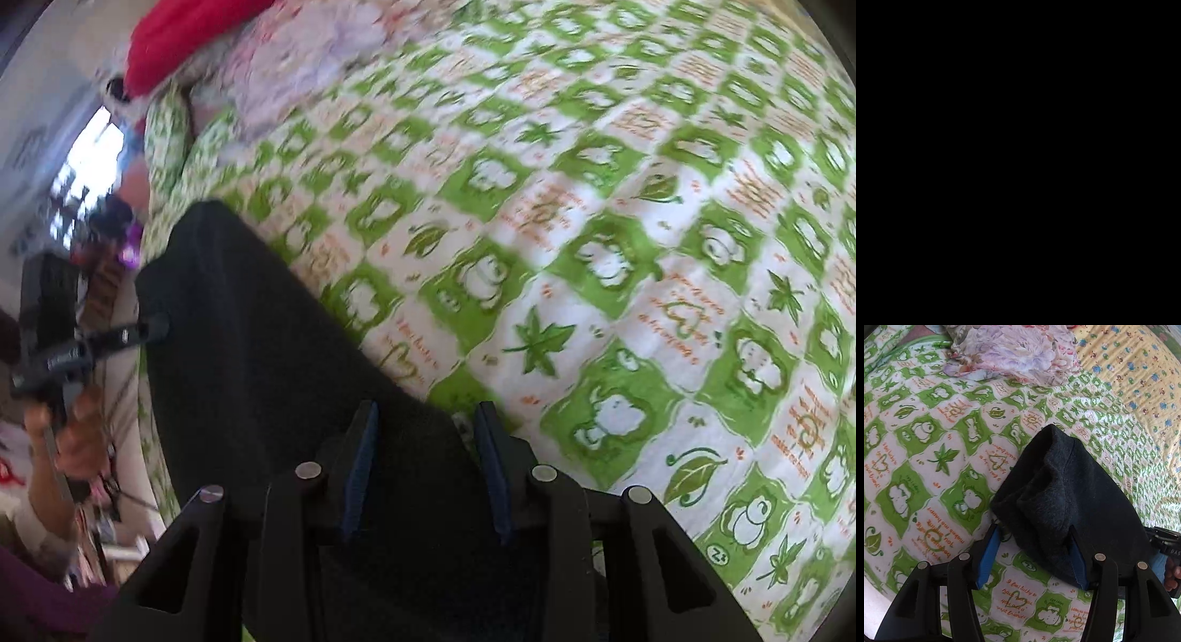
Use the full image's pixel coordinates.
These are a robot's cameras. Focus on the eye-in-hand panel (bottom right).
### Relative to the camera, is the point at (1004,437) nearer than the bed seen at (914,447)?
No.

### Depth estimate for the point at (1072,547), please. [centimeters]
About 9.0cm.

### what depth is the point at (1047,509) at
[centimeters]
9.8cm.

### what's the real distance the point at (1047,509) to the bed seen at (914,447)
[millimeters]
I'd say 122mm.

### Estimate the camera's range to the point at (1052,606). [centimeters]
The camera is 10.2cm from the point at (1052,606).

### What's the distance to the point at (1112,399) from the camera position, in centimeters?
Estimated at 41.6cm.

